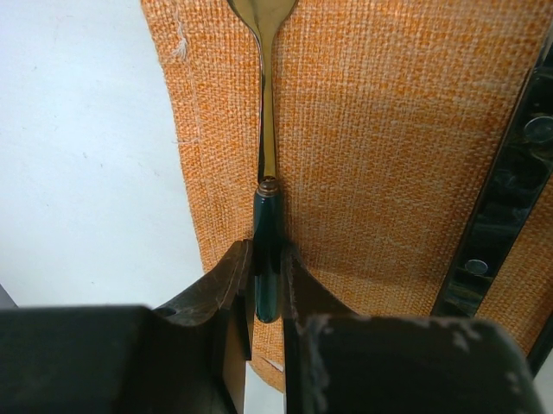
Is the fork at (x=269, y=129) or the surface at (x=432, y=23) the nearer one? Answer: surface at (x=432, y=23)
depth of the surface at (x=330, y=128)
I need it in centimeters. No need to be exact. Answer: 10
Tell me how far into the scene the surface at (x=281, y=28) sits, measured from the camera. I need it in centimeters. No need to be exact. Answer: 9
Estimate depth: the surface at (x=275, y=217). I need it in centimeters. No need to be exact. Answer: 13
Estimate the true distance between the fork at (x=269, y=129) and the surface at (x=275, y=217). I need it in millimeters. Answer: 33
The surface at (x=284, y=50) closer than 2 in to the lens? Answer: No.
